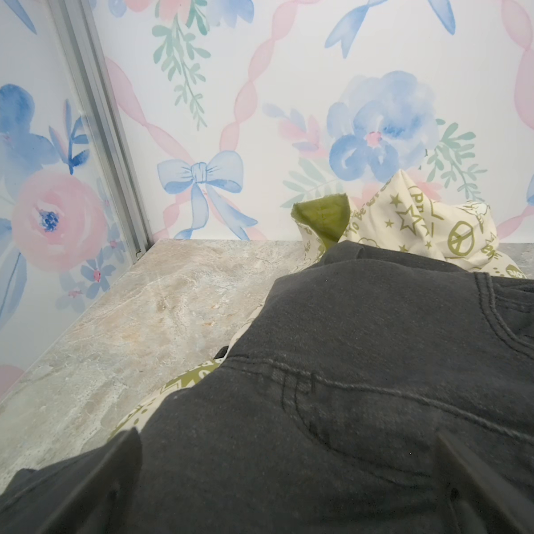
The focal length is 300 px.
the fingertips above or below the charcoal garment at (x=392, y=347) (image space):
below
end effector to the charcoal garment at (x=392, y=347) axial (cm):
6.7
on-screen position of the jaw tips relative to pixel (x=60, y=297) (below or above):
below
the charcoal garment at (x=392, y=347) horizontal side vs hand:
right
